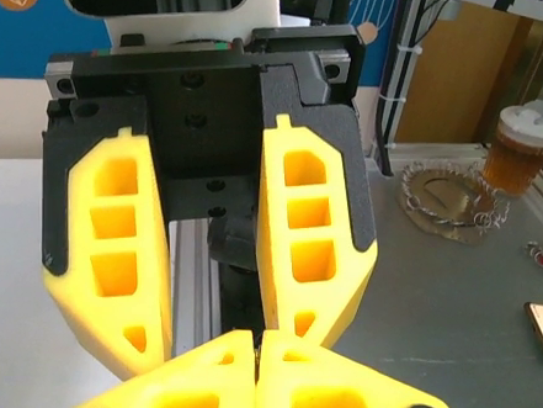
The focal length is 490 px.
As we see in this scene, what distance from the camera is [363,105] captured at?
0.805 m

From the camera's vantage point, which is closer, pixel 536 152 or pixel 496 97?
pixel 536 152

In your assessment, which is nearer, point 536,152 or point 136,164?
point 136,164

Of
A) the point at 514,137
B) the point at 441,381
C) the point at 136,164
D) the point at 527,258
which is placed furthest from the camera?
the point at 514,137

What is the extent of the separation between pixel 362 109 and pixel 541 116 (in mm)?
265

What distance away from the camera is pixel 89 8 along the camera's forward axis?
0.373ft

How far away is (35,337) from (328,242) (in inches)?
19.67

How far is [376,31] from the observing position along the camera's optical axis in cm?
72.7

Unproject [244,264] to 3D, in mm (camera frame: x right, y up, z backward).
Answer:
(-27, -60, -487)

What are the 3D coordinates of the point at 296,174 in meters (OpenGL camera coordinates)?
(0.006, 0.008, -0.129)

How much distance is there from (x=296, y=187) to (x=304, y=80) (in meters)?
0.033

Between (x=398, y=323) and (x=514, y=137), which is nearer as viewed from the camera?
(x=398, y=323)

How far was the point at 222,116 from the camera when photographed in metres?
0.143

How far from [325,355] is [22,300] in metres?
0.561

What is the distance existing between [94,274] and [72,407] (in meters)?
0.423

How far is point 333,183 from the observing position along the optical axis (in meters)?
0.122

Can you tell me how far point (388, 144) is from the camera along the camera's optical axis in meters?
0.825

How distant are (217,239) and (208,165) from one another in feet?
1.094

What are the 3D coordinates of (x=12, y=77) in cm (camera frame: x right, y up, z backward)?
(-38.8, 19.0, -69.7)

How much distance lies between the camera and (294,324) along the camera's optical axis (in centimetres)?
11.1

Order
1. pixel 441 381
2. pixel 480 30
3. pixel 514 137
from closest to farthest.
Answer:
pixel 441 381 → pixel 514 137 → pixel 480 30

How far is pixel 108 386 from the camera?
48.4 cm

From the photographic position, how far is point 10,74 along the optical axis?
69.4 centimetres
